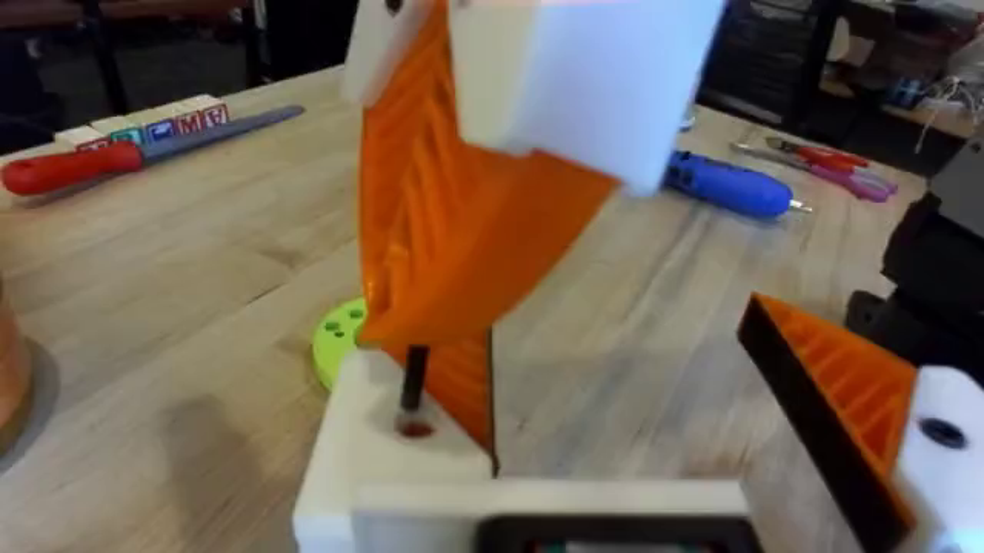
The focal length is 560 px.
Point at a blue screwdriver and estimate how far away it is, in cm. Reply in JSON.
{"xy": [731, 182], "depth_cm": 59.7}
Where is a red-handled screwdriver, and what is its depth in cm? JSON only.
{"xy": [77, 166], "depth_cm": 47.7}
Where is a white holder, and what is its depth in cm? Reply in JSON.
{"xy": [362, 460], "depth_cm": 11.8}
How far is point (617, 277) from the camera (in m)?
0.49
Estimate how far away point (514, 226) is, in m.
0.11
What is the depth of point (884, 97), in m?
1.68
